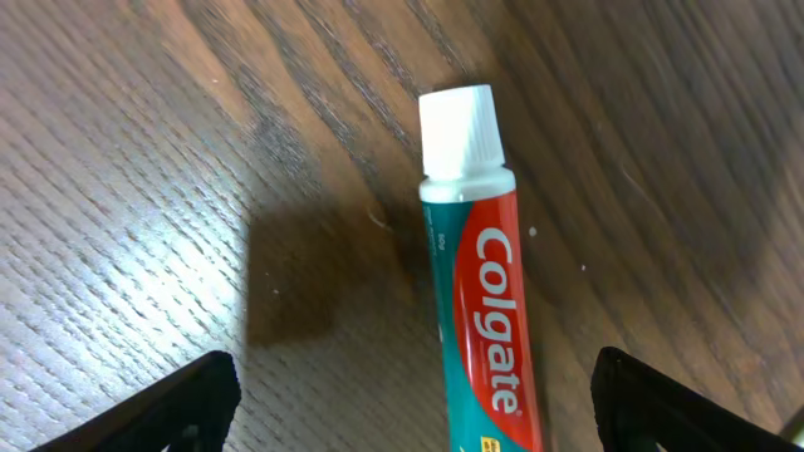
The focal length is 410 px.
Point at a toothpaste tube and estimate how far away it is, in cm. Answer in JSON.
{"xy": [467, 190], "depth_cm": 8.8}
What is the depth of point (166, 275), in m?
0.10
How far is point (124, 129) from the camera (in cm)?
9.7
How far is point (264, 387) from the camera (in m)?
0.11
